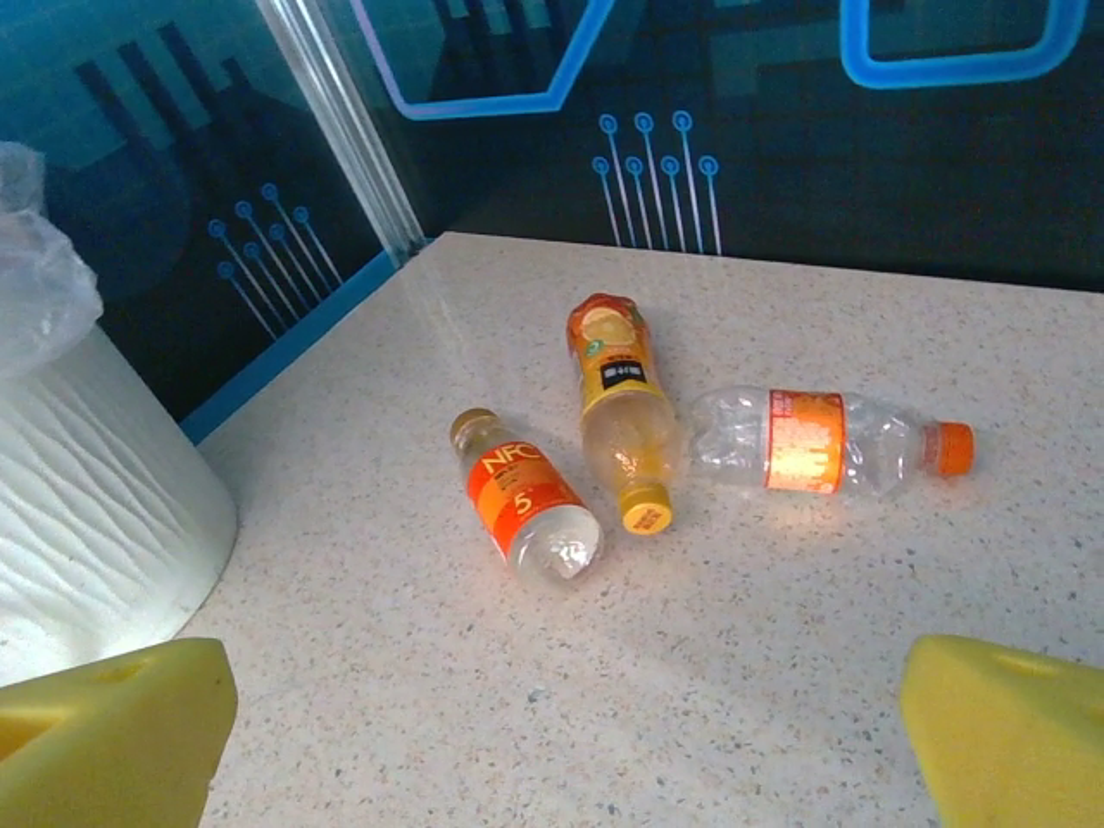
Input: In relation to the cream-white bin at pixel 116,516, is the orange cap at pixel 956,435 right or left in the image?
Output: right
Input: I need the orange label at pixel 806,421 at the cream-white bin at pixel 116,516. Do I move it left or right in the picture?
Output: left
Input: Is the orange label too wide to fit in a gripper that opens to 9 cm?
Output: nope
